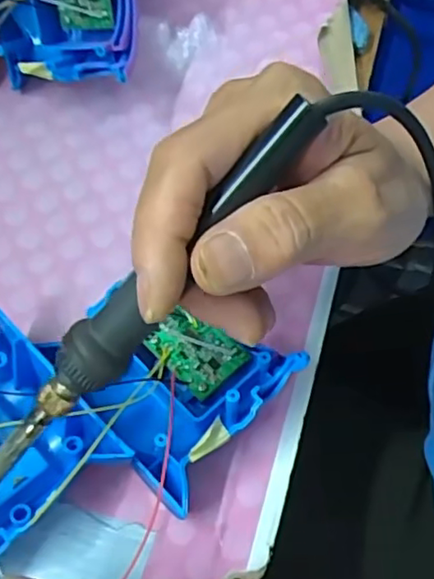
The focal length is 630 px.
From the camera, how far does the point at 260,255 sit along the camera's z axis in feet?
0.597

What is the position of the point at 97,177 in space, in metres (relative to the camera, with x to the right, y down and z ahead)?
(-0.062, -0.058, 0.337)

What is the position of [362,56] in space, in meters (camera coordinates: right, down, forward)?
(0.089, -0.141, 0.387)

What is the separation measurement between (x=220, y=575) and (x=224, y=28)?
0.304 m

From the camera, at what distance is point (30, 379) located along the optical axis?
0.903 feet

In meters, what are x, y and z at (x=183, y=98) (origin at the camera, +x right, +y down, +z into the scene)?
(-0.018, -0.107, 0.362)

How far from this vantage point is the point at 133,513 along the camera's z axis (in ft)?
0.858

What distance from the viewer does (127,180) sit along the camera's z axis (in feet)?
1.102

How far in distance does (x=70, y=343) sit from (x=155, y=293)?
40 millimetres

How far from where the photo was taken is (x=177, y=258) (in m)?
0.182

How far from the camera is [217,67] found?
375mm

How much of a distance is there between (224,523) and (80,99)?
239mm

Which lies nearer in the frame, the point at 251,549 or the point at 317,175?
the point at 317,175

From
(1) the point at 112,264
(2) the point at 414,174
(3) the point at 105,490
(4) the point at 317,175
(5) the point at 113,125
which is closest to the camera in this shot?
(4) the point at 317,175

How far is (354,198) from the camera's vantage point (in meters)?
0.196

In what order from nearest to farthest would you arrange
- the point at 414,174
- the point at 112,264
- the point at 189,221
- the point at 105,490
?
1. the point at 189,221
2. the point at 414,174
3. the point at 105,490
4. the point at 112,264

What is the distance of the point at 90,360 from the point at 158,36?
250 mm

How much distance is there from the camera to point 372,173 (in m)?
0.202

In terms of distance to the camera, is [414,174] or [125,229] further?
[125,229]

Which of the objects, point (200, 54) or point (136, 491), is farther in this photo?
point (200, 54)

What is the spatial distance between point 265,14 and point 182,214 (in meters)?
0.256

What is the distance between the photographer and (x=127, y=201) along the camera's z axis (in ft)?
1.092

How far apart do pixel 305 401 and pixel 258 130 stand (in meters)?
0.137
